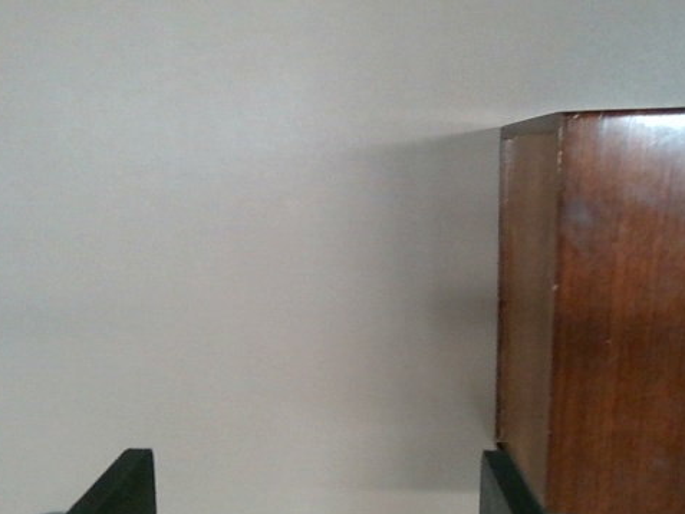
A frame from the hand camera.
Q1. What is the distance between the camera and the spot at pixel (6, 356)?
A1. 0.651 m.

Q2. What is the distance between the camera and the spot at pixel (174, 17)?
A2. 0.565 m.

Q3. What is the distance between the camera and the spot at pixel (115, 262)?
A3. 0.618 m.

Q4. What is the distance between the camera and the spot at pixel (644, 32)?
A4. 0.525 m.

